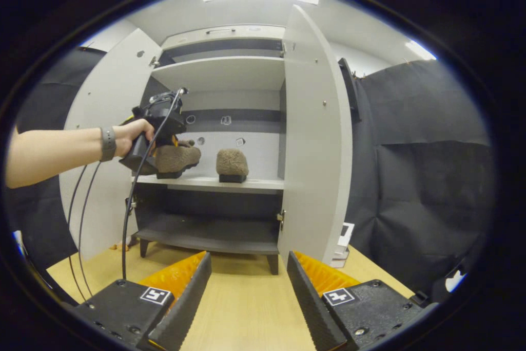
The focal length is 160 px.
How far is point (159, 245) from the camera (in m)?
0.554
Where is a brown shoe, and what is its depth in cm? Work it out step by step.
Pixel: (230, 158)
Edges: (216, 165), (247, 165)
Span in the image = 247 - 216 = 31 px
Real span ~ 7.2 cm
Depth = focal length * real span / span in the image = 160 * 7.2 / 31 = 37.2 cm
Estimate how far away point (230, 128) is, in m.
0.640
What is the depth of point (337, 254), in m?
0.456
